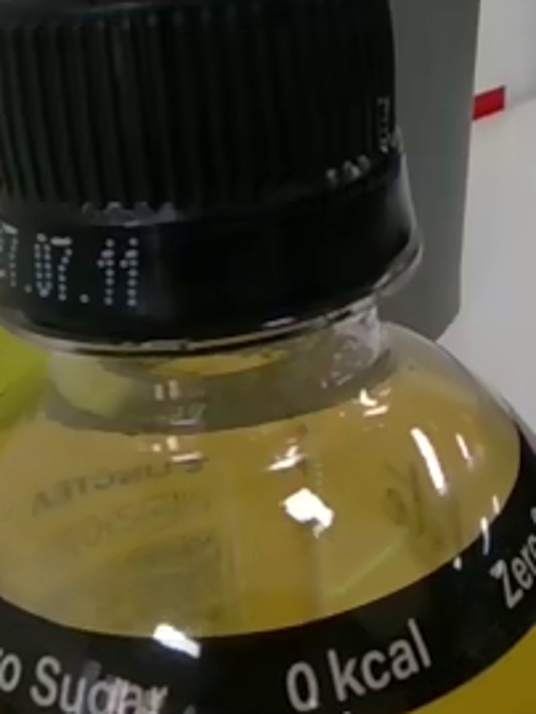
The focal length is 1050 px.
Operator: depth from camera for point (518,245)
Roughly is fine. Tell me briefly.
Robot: The depth of point (518,245) is 543 mm.
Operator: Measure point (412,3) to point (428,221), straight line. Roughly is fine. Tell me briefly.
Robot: The distance separating point (412,3) and point (428,221) is roughly 90 mm.
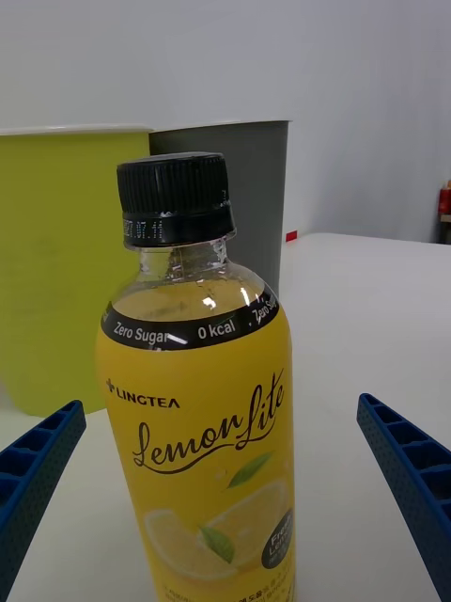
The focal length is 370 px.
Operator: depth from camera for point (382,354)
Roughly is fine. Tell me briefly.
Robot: The depth of point (382,354) is 379 mm.
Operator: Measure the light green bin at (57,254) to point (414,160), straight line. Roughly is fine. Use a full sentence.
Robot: The distance separating the light green bin at (57,254) and point (414,160) is roughly 1186 mm.
